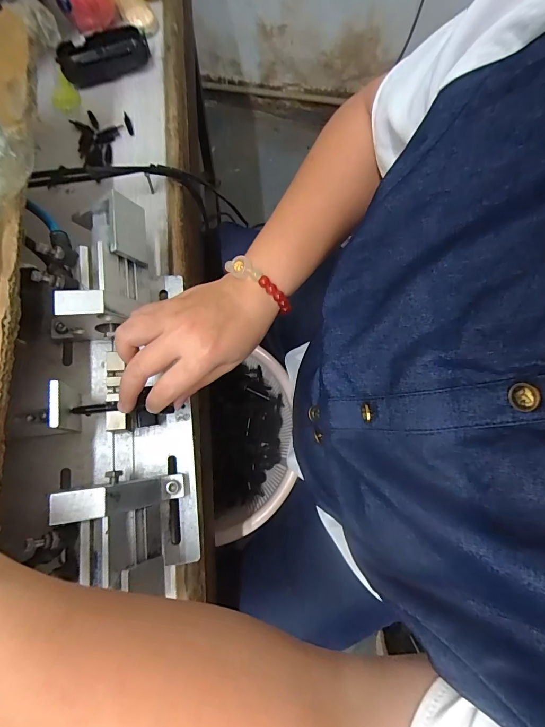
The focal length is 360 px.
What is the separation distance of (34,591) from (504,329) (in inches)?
10.20

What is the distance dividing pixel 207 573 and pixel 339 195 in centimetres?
39.4

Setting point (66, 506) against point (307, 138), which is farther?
point (307, 138)

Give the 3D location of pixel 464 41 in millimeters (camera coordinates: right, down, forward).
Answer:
(101, -169, 187)

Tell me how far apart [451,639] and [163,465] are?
24.8 cm

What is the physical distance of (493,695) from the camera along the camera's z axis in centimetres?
15.5

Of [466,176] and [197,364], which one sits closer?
[466,176]

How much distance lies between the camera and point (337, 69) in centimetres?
110.0

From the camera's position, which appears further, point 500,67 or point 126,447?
point 126,447

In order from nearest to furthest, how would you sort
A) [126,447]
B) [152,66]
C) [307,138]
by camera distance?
[126,447]
[152,66]
[307,138]

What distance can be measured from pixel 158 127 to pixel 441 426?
1.566 feet

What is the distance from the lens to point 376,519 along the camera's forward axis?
0.23 m

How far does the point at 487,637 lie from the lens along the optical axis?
17.2 cm

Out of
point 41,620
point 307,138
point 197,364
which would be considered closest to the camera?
point 41,620

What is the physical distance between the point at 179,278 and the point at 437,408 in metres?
0.29

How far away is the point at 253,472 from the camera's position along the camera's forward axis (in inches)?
23.11

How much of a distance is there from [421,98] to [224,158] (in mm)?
1169

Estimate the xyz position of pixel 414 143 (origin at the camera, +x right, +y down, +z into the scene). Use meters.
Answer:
(0.083, -0.129, 0.209)

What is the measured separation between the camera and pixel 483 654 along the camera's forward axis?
16.8cm

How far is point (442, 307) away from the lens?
0.661 feet

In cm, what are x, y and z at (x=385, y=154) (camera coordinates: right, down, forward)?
(9.2, -17.0, 28.8)

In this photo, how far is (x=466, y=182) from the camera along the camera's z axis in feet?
0.64

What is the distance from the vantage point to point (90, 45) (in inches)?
18.09
